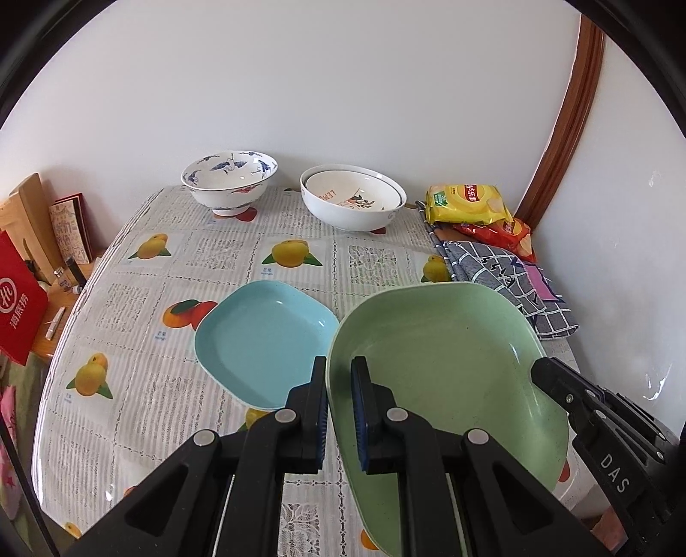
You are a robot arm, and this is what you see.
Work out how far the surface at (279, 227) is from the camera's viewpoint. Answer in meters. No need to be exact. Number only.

0.44

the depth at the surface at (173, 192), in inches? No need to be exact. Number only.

19

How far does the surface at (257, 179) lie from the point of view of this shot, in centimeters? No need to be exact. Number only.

47

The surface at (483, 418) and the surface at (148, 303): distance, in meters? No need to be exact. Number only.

0.39

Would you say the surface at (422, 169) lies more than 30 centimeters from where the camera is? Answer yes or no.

yes

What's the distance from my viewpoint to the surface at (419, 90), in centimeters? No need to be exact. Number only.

40

